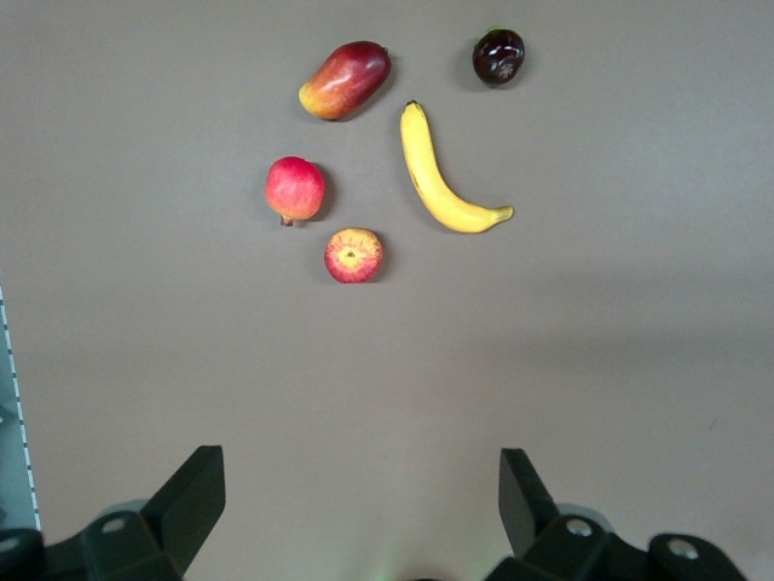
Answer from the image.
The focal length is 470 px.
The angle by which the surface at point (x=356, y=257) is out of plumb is 82 deg.
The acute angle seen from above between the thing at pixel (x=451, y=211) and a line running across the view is 46 deg.
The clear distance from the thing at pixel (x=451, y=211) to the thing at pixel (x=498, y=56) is 0.073 metres.
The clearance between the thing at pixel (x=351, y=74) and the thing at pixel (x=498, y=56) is 0.098 metres.
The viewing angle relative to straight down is 11 deg.
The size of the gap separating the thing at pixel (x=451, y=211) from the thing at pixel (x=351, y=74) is 0.040 metres.
